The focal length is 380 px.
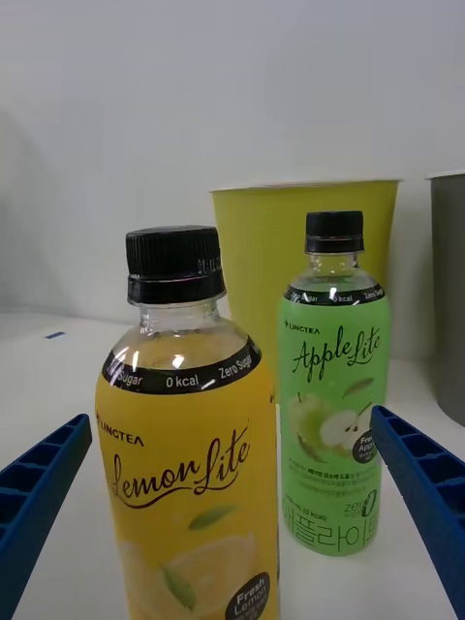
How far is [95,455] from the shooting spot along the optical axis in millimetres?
348

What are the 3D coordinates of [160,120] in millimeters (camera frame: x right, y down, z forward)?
(-105, -283, 561)

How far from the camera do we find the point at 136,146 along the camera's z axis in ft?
1.952

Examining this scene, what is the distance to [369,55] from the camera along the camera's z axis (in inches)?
16.53

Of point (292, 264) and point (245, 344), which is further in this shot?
point (292, 264)

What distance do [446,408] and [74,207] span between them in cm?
66.4

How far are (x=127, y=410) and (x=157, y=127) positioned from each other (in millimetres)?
555

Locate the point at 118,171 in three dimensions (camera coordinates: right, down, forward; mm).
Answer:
(-186, -230, 626)

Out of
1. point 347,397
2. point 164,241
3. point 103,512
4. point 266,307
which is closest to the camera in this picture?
point 164,241

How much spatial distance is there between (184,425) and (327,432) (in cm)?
12.7

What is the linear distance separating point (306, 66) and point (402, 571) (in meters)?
0.503

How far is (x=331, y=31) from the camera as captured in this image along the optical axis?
42.8 cm

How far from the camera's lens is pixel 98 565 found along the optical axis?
0.786 ft

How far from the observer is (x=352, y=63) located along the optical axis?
429 millimetres

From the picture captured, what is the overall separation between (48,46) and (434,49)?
56.7cm

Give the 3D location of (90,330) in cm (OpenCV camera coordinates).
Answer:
(-26.6, 3.8, 71.7)

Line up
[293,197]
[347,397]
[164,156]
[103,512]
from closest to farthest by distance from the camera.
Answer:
[347,397] → [103,512] → [293,197] → [164,156]

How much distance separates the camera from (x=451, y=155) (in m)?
0.416

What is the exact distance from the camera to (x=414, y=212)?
0.450m

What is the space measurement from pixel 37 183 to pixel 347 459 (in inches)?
29.28

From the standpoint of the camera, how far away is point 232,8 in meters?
0.466

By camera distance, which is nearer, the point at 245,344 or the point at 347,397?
the point at 245,344

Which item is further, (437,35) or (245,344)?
(437,35)
